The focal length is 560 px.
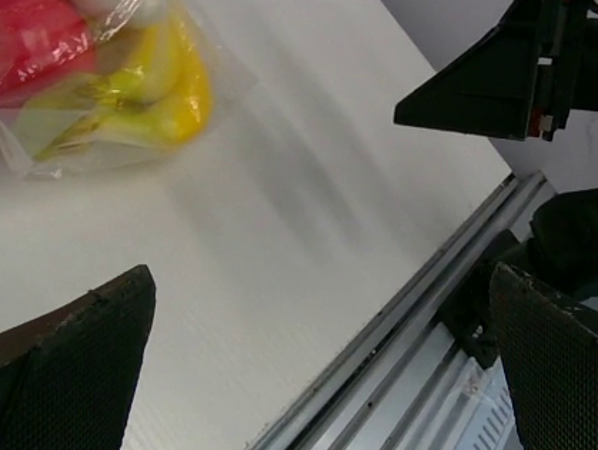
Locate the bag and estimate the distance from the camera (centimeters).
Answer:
(80, 43), 31.3 centimeters

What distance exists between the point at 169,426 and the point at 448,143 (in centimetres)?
49.1

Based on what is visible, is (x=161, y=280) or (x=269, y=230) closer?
(x=161, y=280)

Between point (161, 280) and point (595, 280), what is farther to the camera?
point (595, 280)

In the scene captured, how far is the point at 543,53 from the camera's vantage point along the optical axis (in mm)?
287

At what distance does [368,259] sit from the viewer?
0.488 m

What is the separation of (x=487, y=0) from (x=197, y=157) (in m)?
0.534

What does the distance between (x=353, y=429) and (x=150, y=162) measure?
23.7 cm

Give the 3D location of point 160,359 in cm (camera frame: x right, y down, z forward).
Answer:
(-8.2, 7.9, 33.6)

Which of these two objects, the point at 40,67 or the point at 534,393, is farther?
the point at 40,67

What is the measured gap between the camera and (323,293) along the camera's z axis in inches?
17.18

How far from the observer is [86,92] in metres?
0.310

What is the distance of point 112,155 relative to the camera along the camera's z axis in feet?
1.148

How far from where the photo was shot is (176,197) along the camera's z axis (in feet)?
1.309

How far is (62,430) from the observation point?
0.334 ft

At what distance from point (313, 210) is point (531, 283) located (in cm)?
35.3

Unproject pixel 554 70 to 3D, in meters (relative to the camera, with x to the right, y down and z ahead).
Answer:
(0.136, -0.082, 0.287)

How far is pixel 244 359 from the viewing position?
1.209 feet
